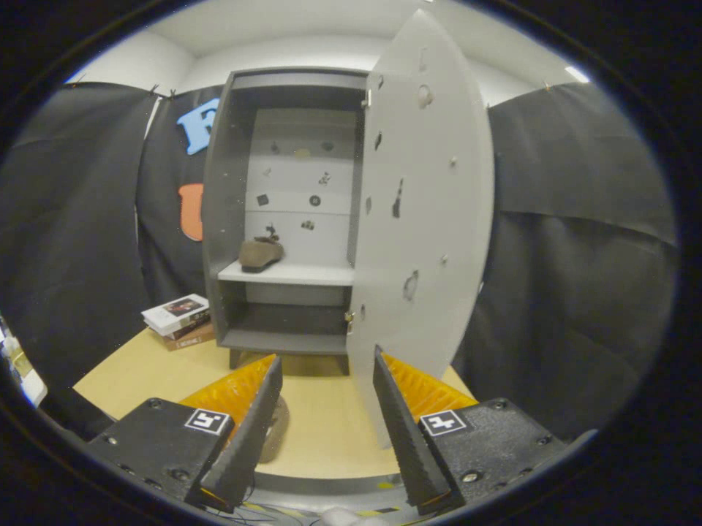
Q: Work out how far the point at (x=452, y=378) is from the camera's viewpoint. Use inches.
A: 24.9 in
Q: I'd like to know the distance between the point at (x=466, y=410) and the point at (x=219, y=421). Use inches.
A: 3.9 in
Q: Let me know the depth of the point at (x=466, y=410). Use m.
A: 0.070 m
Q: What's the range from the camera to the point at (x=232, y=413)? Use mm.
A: 75 mm
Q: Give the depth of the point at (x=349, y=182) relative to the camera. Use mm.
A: 765 mm
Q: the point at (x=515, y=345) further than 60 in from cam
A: nope
